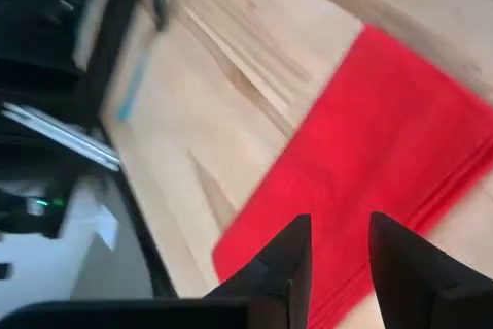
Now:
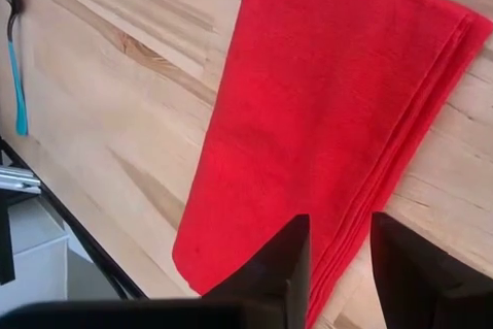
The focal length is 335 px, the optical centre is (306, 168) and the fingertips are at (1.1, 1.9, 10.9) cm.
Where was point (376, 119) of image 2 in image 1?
[418, 182]
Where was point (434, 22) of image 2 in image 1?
[480, 122]
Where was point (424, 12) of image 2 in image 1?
[474, 114]
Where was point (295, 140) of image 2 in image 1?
[348, 181]
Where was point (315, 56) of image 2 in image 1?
[384, 122]
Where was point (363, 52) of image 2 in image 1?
[422, 129]
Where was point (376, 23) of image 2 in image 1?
[436, 111]
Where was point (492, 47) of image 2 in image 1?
out of view
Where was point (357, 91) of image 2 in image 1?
[409, 156]
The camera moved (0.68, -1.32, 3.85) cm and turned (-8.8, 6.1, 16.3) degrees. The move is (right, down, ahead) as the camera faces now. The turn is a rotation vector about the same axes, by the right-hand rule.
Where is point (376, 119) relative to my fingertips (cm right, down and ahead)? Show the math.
Same point in image 1: (418, 182)
Lens distortion: small
Corrected for the turn = (418, 182) rotated by (8.8, -6.1, -16.3) degrees = (373, 105)
Disparity in y = 105 - 119 = -14 px
Pixels from centre = 105 - 168 = -63 px
Depth = (focal length * move down - pixels from centre * move ahead) / disparity = (335 * (-1.32) - (-63) * 3.85) / (-14) = (-442.2 - (-242.55)) / (-14) = -199.65 / (-14) = 14.3 cm
Right of the camera = (x - centre x) * depth / focal length = (376 - 306) * 14.3 / 335 = 3.0 cm
Down from the camera = (y - centre y) * depth / focal length = (119 - 168) * 14.3 / 335 = -2.1 cm
Offset = (right, down, depth) - fingertips = (3.0, -2.1, 14.3) - (1.1, 1.9, 10.9) = (1.9, -4.0, 3.4) cm
Between the fingers? no
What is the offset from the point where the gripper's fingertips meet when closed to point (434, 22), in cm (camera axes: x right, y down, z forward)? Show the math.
Same point in image 1: (480, 122)
Lens distortion: small
Corrected for the turn = (480, 122) rotated by (8.8, -6.1, -16.3) degrees = (417, 29)
Disparity in x = 417 - 434 = -17 px
Pixels from centre = 417 - 306 = 111 px
Depth = (focal length * move right - pixels from centre * move ahead) / disparity = (335 * 0.68 - 111 * 3.85) / (-17) = (227.8 - 427.35) / (-17) = -199.55 / (-17) = 11.7 cm
Right of the camera = (x - centre x) * depth / focal length = (434 - 306) * 11.7 / 335 = 4.5 cm
Down from the camera = (y - centre y) * depth / focal length = (22 - 168) * 11.7 / 335 = -5.1 cm
Offset = (right, down, depth) - fingertips = (4.5, -5.1, 11.7) - (1.1, 1.9, 10.9) = (3.4, -7.0, 0.8) cm
Between the fingers? no
